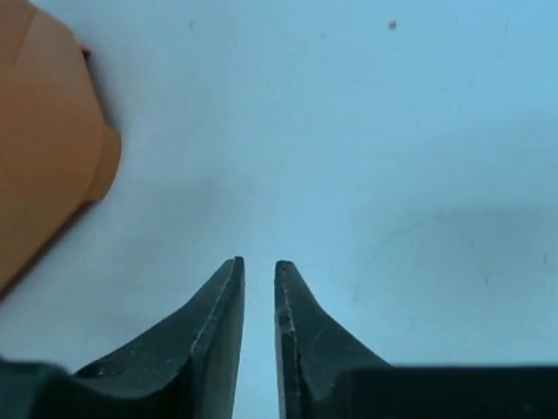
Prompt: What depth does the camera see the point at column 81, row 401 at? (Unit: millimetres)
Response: 45 mm

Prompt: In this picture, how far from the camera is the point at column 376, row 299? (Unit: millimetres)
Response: 314 mm

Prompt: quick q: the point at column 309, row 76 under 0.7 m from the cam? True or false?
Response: true

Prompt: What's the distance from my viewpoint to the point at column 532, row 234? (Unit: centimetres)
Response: 27.2 cm

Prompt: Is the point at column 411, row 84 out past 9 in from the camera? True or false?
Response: true

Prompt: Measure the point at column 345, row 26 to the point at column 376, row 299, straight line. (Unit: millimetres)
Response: 195 mm

